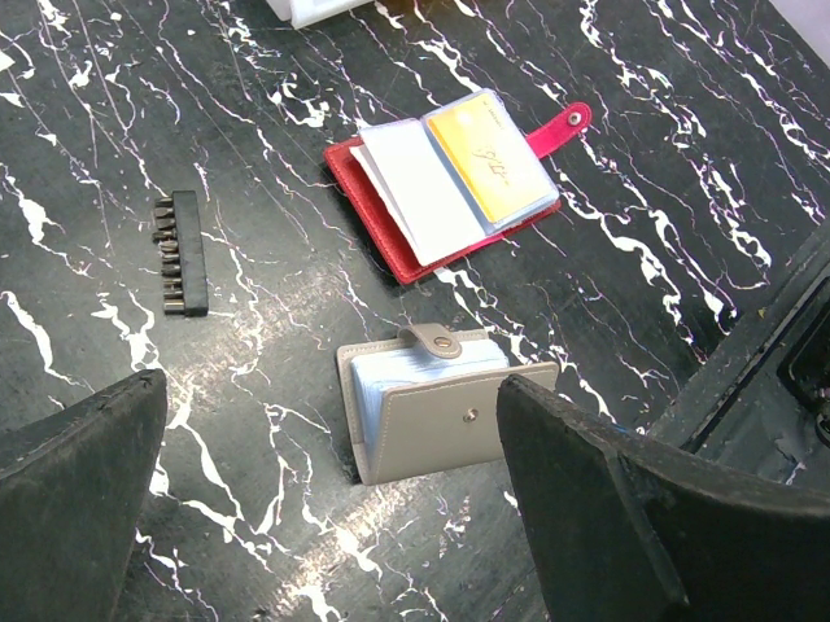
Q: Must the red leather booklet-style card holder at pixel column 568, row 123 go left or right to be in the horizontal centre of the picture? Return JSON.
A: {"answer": "left"}
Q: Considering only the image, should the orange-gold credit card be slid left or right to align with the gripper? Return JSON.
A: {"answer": "left"}
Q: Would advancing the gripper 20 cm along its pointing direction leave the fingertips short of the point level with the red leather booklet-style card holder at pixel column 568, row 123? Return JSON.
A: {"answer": true}
